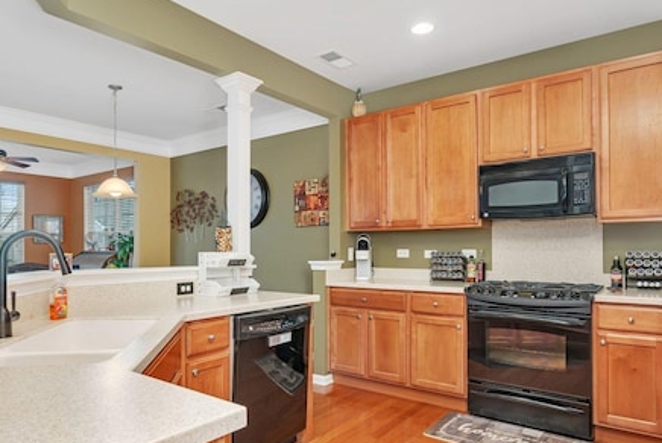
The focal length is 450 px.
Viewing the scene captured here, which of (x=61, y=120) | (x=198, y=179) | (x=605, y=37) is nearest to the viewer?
(x=605, y=37)

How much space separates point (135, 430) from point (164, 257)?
581 centimetres

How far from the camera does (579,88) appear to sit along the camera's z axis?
3197mm

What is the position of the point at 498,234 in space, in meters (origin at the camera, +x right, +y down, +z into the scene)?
(1.34, 0.11, 3.73)

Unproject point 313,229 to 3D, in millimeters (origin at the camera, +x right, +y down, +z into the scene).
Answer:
(-193, 95, 4698)

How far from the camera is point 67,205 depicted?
779 centimetres

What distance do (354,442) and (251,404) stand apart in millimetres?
788

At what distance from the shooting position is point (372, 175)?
4051 mm

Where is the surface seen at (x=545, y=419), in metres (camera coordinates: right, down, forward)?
(1.36, 1.26, 2.91)

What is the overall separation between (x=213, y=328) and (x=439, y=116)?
2.51 metres

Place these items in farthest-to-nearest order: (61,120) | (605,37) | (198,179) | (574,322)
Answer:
(198,179), (61,120), (605,37), (574,322)

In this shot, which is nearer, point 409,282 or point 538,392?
point 538,392

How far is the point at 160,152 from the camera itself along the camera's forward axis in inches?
244

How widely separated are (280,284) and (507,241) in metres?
2.40

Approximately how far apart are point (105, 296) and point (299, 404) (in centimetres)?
127

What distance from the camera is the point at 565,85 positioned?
3.24m

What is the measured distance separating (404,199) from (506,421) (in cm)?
181

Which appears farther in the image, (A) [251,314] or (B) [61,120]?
(B) [61,120]

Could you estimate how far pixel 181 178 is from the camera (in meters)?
6.20

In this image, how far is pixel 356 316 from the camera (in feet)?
12.3

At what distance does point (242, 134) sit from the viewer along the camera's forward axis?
3.23m

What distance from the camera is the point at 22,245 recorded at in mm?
7246

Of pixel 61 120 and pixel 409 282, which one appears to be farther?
pixel 61 120
